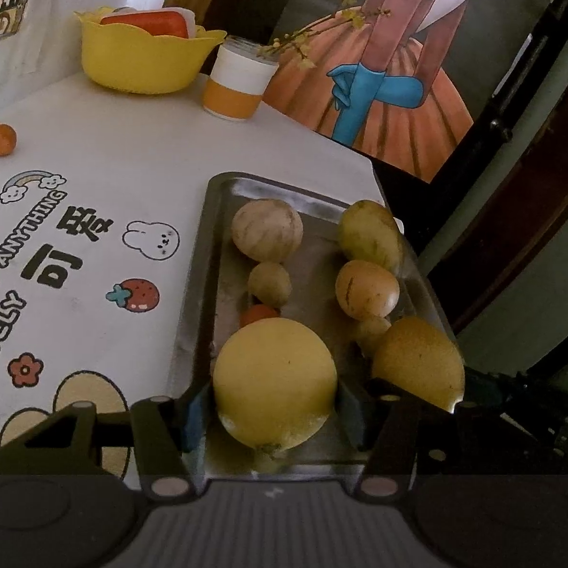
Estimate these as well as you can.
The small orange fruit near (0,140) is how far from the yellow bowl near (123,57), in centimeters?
19.2 centimeters

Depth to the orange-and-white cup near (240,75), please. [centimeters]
38.7 centimeters

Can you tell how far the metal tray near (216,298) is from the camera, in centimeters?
22.0 centimeters

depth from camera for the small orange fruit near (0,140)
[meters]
0.211 meters

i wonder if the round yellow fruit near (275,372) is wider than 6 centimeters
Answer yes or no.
No

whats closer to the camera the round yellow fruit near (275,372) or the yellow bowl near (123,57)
The round yellow fruit

